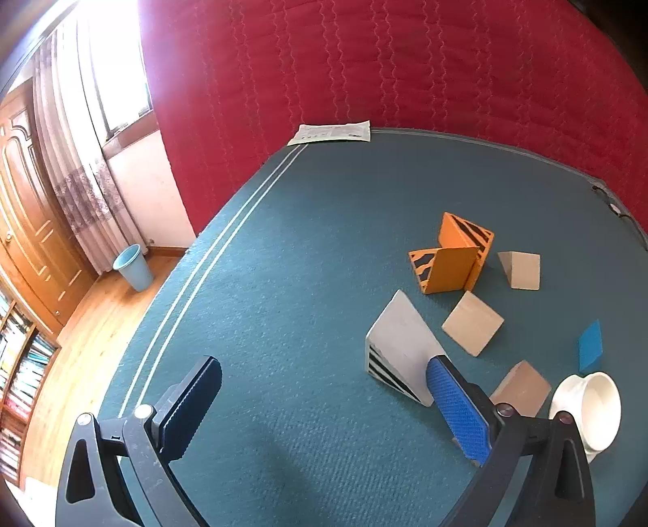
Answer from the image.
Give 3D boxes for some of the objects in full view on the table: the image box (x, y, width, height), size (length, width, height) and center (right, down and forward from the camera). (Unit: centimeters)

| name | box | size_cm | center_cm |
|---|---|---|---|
| wooden block | [442, 291, 62, 66] | [2.9, 2.4, 1.8] | [8.6, 3.4, 12.4] |
| wooden block | [409, 246, 68, 48] | [3.5, 3.2, 3.6] | [7.6, -0.4, 15.2] |

